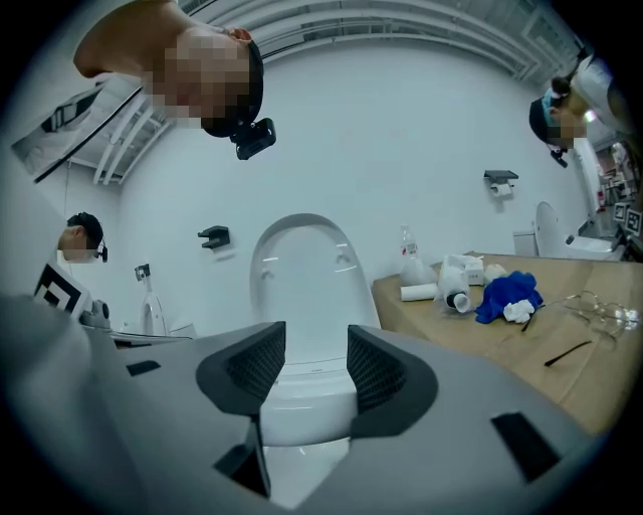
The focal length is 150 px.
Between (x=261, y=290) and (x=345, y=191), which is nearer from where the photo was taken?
(x=261, y=290)

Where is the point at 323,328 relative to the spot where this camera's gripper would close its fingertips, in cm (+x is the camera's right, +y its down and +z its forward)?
(1.8, 18.3, 33.9)

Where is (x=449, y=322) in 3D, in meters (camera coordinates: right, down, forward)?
(0.253, 0.135, 0.226)

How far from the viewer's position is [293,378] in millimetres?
388

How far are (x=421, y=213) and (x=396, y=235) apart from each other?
175mm

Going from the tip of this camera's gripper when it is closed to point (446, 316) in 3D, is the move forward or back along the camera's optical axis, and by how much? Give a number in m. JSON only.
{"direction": "forward", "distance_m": 0.143}

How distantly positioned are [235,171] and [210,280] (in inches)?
27.33

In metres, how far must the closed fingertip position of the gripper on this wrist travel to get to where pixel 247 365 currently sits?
0.05

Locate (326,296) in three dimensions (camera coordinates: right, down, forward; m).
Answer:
(0.021, 0.135, 0.462)

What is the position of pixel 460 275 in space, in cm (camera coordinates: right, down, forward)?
(34.8, 5.5, 29.3)

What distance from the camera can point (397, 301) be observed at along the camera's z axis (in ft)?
1.29

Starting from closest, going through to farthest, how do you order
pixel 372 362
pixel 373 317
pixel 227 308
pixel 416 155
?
pixel 372 362 < pixel 373 317 < pixel 416 155 < pixel 227 308

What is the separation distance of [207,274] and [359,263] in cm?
92.9

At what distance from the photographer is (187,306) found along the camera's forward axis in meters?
0.88

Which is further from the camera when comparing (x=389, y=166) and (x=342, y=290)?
(x=389, y=166)

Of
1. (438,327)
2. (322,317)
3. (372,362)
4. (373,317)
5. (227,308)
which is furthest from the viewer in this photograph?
(227,308)

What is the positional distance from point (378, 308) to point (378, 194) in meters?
0.52

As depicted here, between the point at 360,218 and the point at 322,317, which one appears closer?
the point at 322,317

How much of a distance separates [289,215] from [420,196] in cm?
63.5

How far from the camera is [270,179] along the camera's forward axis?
0.76 m

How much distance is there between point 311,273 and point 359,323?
0.21 meters

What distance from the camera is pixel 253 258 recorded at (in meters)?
0.48

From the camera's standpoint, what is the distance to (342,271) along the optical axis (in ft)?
1.54

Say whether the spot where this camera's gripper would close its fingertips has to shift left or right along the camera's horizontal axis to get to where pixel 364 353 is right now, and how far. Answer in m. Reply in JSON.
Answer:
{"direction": "right", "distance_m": 0.036}

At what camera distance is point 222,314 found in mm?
821

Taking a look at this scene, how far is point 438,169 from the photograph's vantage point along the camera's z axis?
62.2cm

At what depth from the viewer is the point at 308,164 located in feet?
2.39
